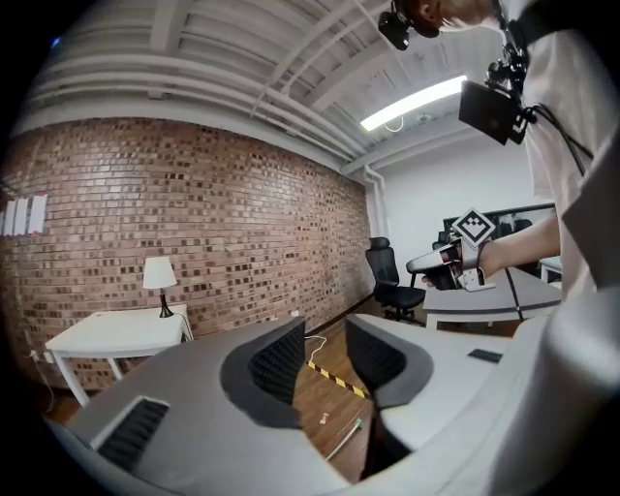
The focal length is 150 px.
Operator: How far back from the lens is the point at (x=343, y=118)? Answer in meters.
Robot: 1.68
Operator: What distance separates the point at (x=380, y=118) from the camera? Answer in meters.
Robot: 1.13
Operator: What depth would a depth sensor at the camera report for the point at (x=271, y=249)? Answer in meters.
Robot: 1.40
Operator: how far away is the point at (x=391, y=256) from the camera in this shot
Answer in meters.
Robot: 1.84
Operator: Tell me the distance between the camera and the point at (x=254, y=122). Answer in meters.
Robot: 1.30
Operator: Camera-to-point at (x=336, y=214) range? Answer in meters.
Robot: 2.15
